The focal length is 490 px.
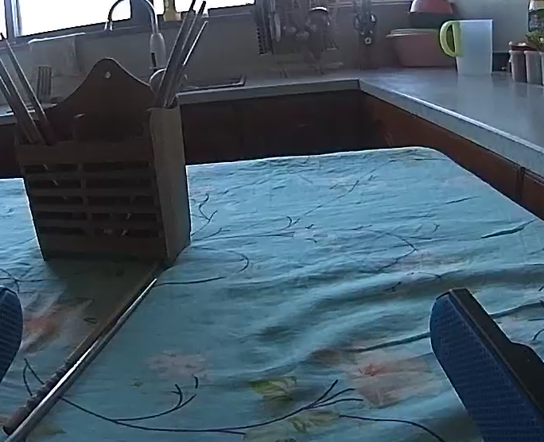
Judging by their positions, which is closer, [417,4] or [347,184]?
[347,184]

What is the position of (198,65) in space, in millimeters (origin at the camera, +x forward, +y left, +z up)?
(1826, 283, 603)

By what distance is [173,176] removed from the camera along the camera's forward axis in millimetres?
433

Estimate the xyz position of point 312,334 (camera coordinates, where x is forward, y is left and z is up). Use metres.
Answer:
(0.310, -0.027, -0.073)

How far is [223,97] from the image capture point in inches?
54.73

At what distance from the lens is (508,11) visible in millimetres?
1370

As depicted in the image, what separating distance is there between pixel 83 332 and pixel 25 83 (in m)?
0.259

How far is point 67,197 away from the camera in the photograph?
16.53 inches

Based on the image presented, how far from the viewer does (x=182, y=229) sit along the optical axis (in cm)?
45.4

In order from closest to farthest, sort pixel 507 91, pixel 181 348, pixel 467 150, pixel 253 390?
1. pixel 253 390
2. pixel 181 348
3. pixel 467 150
4. pixel 507 91

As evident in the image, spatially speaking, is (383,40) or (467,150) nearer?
(467,150)

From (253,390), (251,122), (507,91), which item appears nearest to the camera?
(253,390)

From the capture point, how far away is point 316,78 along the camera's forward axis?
4.835 ft

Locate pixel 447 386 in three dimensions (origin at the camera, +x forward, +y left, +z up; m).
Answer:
(0.242, -0.095, -0.091)

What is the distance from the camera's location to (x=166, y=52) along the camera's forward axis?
179.2 centimetres

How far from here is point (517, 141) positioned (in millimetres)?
521

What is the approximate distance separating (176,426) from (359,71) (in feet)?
5.008

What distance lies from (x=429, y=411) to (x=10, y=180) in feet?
2.425

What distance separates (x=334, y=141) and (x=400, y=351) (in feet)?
3.937

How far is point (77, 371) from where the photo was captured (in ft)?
0.909

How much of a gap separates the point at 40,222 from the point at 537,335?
425 mm

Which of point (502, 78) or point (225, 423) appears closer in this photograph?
point (225, 423)

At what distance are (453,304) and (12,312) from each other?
0.315 ft
